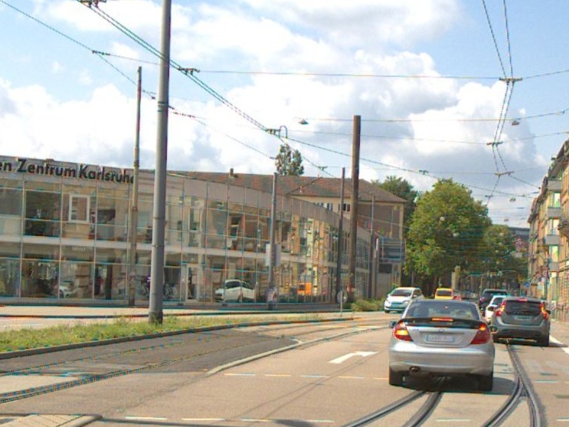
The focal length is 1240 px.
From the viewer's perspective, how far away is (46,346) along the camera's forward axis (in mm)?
23458

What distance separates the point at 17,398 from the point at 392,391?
5685mm

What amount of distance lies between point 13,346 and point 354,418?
33.0 feet

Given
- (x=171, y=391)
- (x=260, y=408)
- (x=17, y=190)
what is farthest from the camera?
(x=17, y=190)

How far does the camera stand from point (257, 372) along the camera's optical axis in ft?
65.4

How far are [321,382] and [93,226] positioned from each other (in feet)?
175

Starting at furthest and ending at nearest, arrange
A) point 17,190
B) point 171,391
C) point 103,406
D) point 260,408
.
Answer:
point 17,190, point 171,391, point 260,408, point 103,406

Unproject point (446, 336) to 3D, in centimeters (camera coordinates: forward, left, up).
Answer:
(1904, -250, -181)

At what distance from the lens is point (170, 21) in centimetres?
3567

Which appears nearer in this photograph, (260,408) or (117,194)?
(260,408)

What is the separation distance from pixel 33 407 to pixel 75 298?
53.3m

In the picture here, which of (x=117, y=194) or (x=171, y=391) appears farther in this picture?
(x=117, y=194)

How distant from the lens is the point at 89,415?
1271 centimetres

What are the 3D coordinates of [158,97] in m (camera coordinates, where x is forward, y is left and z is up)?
(35.57, 3.58, 3.13)

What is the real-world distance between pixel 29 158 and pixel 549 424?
53.2 meters

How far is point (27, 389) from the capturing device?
1591cm

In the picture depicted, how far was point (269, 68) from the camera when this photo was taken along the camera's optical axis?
83.5ft

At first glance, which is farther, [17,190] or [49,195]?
[49,195]

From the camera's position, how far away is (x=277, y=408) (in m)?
14.9

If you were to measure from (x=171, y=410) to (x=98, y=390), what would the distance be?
2.14m

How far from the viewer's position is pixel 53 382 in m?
17.0

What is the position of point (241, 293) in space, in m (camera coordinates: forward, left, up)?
(77.51, 2.71, -4.83)

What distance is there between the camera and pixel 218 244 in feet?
246
